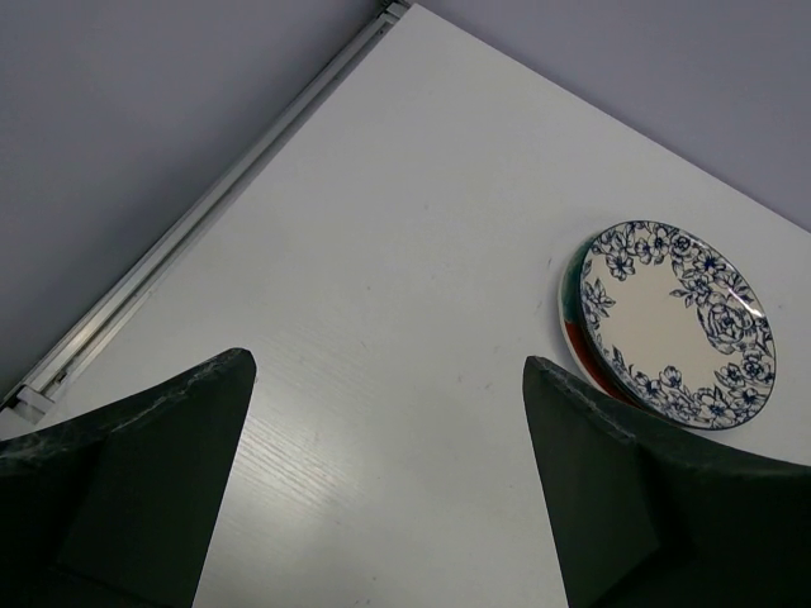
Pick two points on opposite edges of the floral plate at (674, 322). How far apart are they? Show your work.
True size: about 21.5 cm
Edge pixels: (602, 231), (750, 418)
Apparent size = sqrt((750 - 602)^2 + (418 - 231)^2) = 238 px
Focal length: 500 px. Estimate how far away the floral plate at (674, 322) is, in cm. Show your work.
Depth = focal length * true size / apparent size = 500 * 21.5 / 238 = 45.2 cm
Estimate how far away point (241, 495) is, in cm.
36.7
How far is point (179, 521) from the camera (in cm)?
10.5
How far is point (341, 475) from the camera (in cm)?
38.8
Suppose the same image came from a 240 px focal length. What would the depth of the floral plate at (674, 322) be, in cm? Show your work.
Depth = focal length * true size / apparent size = 240 * 21.5 / 238 = 21.7 cm
